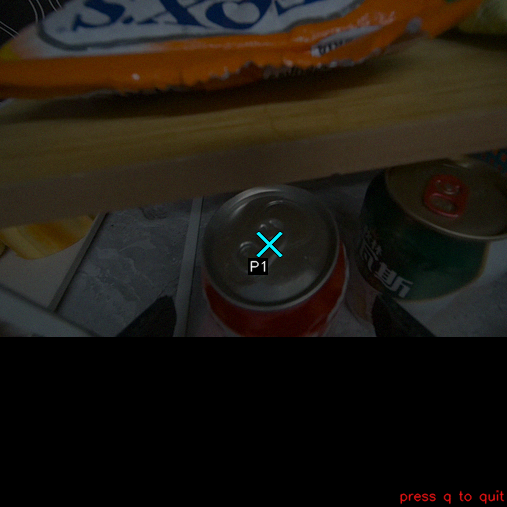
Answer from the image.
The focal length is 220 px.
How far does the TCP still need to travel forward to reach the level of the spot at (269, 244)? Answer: 0.5 centimetres
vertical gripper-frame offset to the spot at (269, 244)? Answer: up 3.0 centimetres
